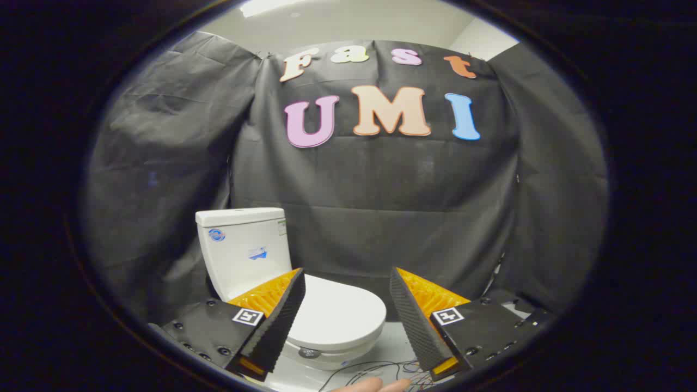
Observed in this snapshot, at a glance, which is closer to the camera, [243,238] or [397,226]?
[243,238]

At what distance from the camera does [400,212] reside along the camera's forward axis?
2.433 ft

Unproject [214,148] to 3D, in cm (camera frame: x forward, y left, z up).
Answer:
(63.8, 67.8, 30.5)

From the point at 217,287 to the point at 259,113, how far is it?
0.983 m

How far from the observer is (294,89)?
73.9cm

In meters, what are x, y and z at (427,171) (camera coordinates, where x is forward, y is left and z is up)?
(0.700, -0.315, 0.155)

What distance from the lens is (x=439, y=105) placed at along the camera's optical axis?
63.6cm

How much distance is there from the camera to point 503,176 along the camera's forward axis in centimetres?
65.5

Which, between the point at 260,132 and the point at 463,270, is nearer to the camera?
the point at 463,270

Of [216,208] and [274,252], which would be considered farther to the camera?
[216,208]

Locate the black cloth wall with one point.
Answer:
(381, 207)

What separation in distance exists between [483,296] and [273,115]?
1.675 metres

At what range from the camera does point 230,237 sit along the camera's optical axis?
444 mm

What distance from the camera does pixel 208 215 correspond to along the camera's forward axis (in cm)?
38.3

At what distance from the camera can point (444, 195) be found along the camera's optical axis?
708 mm

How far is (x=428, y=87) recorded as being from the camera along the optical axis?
2.053ft

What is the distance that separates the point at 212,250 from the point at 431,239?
831 mm

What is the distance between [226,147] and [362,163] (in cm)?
72.5

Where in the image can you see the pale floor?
(394,340)
